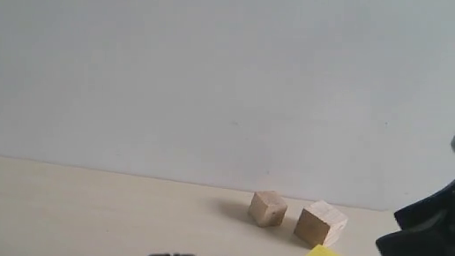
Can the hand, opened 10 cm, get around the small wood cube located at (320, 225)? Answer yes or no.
Yes.
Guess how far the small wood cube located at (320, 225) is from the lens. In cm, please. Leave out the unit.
64
